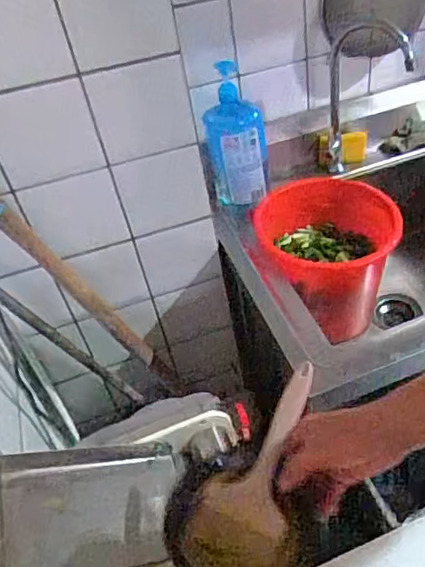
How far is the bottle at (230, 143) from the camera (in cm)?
104.7
